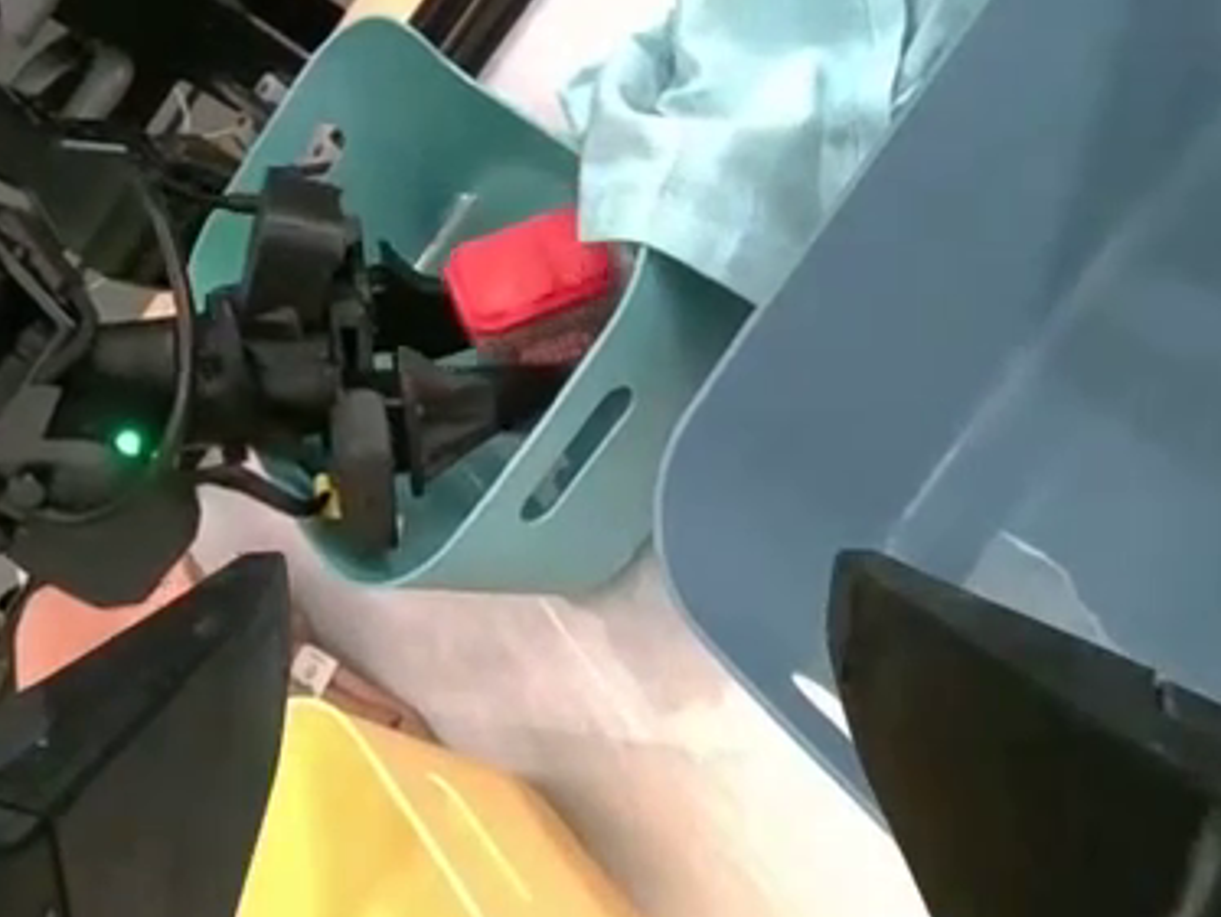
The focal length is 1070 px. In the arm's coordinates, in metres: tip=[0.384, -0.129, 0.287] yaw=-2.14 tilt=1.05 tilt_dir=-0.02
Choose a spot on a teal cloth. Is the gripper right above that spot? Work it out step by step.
Teal cloth: pixel (729, 119)
Where the gripper would land: (1195, 829)
Error right in the image ≈ -0.056 m
Error up in the image ≈ 0.219 m
Image right, in the arm's axes = (cos(yaw), sin(yaw)) = (cos(-2.14), sin(-2.14)) = (-0.539, -0.842)
Image up, in the arm's axes = (-sin(yaw), cos(yaw)) = (0.842, -0.539)
Move = error right * image right + error up * image up = -0.056 * (-0.539, -0.842) + 0.219 * (0.842, -0.539) = (0.215, -0.071) m
Goal = tip + move = (0.384, -0.129) + (0.215, -0.071) = (0.599, -0.200) m
Distance to move = sqrt(0.215^2 + (-0.071)^2) = 0.226 m
Lined up (within 0.02 m)? 0.226 >= 0.02, so no
